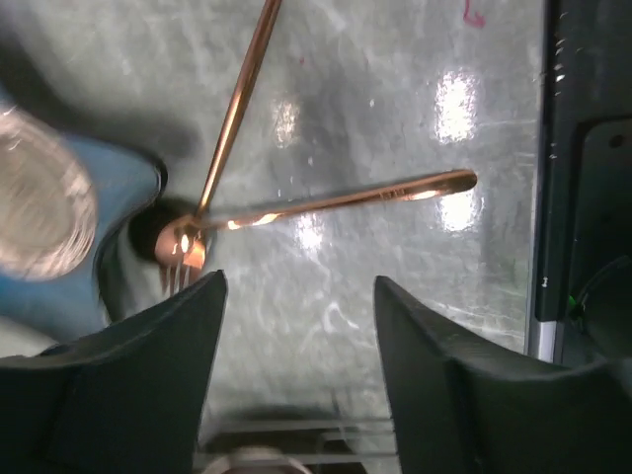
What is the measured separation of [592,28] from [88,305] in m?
0.306

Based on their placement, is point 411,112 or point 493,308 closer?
point 411,112

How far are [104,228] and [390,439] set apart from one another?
24.9 cm

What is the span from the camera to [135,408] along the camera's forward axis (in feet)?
0.265

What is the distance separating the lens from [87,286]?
23.8cm

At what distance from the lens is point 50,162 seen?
8.71 inches

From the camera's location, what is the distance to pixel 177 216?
23.5 centimetres

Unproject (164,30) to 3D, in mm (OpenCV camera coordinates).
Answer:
(-77, -107, 195)

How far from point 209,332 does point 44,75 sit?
0.182 metres

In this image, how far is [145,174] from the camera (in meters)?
0.189

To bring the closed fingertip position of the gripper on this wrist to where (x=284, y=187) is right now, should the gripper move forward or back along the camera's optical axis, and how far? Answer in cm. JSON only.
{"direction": "forward", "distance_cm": 7.2}

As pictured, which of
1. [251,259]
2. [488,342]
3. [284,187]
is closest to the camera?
[488,342]

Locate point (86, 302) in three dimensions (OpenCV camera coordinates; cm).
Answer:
(-14.1, 3.9, 23.7)

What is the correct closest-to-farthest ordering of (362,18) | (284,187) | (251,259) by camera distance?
1. (362,18)
2. (284,187)
3. (251,259)

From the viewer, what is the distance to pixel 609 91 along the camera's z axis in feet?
0.603

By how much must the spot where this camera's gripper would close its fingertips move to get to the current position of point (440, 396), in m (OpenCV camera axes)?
(0.031, 0.014, -0.071)

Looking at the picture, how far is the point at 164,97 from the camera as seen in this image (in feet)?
0.685

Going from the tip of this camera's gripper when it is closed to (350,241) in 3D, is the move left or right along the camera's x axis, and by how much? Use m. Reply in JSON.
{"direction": "right", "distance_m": 0.027}

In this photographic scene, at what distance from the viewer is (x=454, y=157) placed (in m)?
0.206

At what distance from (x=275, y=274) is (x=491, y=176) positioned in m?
0.138

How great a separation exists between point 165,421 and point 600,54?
23.1cm

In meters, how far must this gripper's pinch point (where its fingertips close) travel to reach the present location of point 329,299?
0.102

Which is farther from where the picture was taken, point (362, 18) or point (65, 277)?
point (65, 277)

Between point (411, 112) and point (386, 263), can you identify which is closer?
point (411, 112)

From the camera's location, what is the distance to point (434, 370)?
81 millimetres

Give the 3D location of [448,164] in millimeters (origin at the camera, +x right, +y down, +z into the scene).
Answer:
(72, -40, 207)

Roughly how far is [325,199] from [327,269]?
0.146 feet
